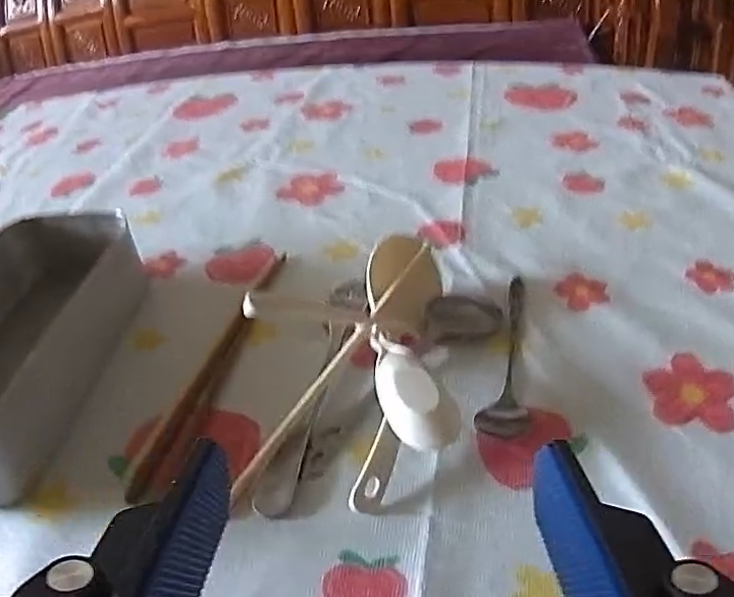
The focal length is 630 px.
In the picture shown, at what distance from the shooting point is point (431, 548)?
0.252 m

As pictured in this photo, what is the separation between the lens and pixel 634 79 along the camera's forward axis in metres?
0.656

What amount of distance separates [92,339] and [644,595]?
1.127ft

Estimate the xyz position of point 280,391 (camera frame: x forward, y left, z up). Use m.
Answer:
(0.335, 0.046, -0.050)

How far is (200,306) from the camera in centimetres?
40.0

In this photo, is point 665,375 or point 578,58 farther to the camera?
point 578,58

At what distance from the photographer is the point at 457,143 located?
1.804ft

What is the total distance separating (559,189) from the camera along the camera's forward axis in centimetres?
47.2

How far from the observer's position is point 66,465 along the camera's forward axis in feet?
0.996

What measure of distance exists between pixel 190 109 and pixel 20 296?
347 millimetres

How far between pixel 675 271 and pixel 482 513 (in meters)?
0.221

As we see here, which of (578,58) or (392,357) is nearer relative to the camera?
(392,357)

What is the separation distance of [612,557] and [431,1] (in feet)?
4.469

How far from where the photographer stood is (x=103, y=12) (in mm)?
1399

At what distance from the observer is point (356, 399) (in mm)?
324

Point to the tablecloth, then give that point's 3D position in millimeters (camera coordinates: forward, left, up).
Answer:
(590,141), at (535, -203, 143)

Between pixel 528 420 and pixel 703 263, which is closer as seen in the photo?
pixel 528 420

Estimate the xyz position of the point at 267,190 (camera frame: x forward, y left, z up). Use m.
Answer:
(0.512, 0.083, 0.089)
